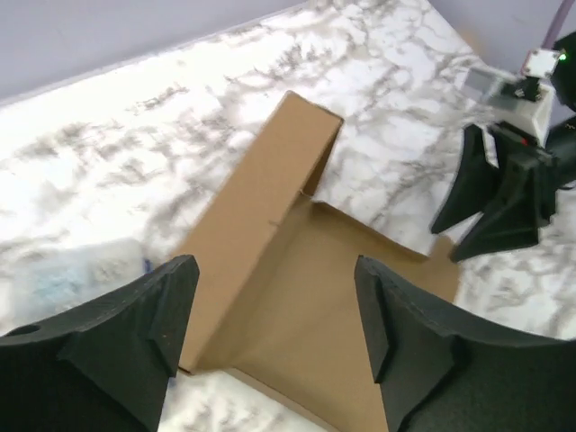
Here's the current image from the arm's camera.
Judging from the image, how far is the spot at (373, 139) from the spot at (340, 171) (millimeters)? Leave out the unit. 84
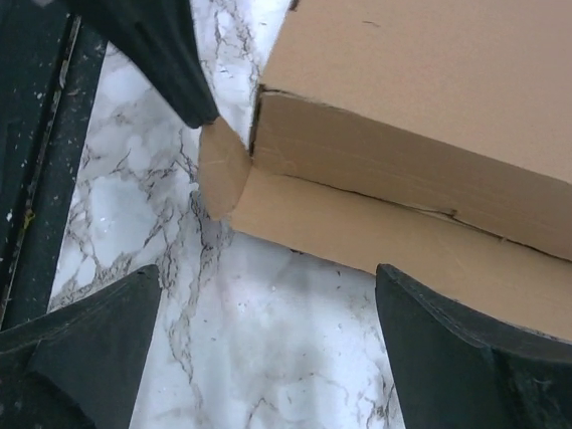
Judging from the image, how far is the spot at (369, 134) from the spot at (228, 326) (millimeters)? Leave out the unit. 130
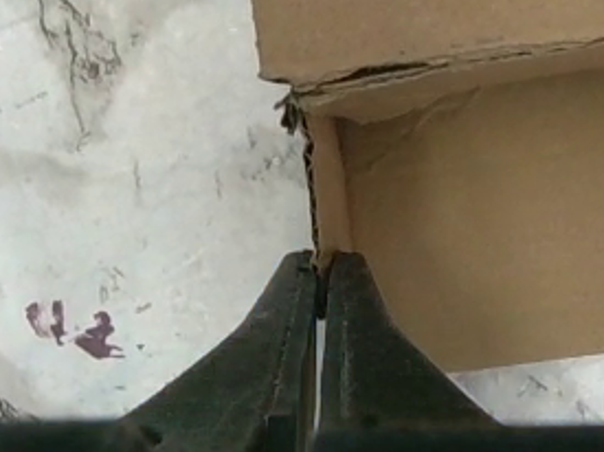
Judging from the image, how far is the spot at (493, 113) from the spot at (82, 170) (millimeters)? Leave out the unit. 85
